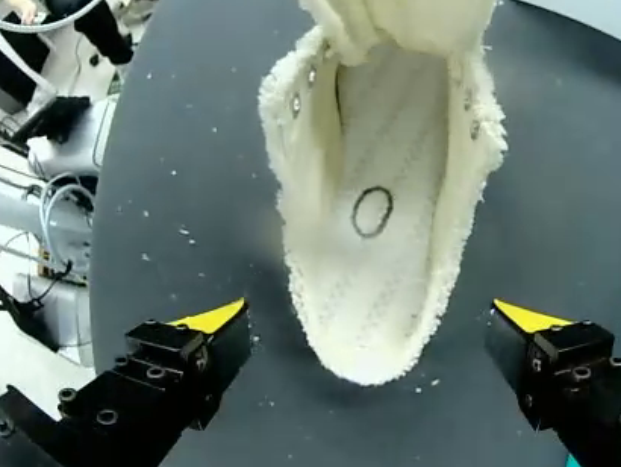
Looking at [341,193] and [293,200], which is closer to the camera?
[293,200]

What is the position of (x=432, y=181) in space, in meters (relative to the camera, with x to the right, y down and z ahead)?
(0.074, -0.032, 0.184)

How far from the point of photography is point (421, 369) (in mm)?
182

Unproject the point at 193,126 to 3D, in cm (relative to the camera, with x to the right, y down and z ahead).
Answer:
(-9.1, -7.6, 22.0)

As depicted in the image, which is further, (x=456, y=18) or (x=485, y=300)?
(x=485, y=300)

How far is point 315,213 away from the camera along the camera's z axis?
15.8 centimetres

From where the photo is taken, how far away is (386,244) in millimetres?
183

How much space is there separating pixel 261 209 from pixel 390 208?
3.20 inches

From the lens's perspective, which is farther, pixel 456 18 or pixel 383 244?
pixel 383 244

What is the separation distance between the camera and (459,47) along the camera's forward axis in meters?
0.118

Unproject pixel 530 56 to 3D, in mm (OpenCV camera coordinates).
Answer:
(183, -149, 194)

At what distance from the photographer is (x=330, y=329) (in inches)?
7.12

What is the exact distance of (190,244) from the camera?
0.209m

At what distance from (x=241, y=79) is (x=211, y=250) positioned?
127 mm

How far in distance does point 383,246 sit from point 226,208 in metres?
0.105

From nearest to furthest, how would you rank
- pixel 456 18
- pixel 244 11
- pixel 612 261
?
pixel 456 18 → pixel 612 261 → pixel 244 11

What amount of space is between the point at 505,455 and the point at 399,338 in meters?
0.139

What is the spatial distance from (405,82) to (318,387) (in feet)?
0.690

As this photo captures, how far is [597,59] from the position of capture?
18.3 cm

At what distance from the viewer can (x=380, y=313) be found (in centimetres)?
17.8

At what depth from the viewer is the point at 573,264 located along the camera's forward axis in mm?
173

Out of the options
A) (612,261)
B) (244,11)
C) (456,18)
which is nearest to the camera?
(456,18)

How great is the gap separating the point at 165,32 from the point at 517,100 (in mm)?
319
